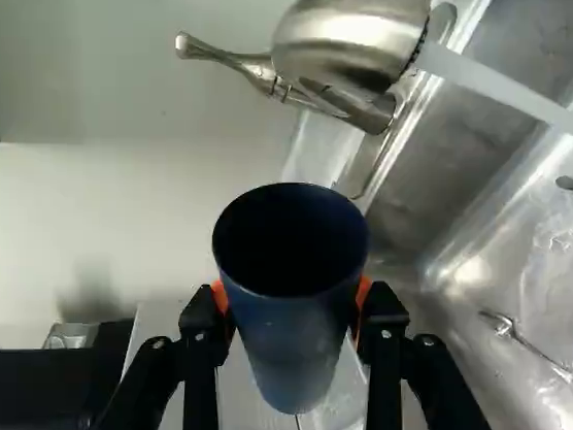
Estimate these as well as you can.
Prompt: If I'm looking through this camera, how far away is the spot at pixel [82, 235]?
Response: Around 0.475 meters

Prompt: At what distance from the camera does the spot at pixel [115, 136] appear?
Response: Around 0.392 meters

Prompt: What's the camera depth reading for the spot at pixel [511, 217]?
Response: Around 0.367 meters

Prompt: The spot at pixel [511, 217] and the spot at pixel [541, 247]: distance?
Response: Around 0.057 meters

Prompt: Going by depth from the camera, is the spot at pixel [541, 247] the nearer one relative to the spot at pixel [443, 416]?
Response: No

Prompt: How far from the spot at pixel [431, 204] is the spot at pixel [443, 416]?
Response: Around 0.355 meters

Prompt: I need to know if the spot at pixel [140, 227] is closer than 0.21 meters to the camera.
Response: No

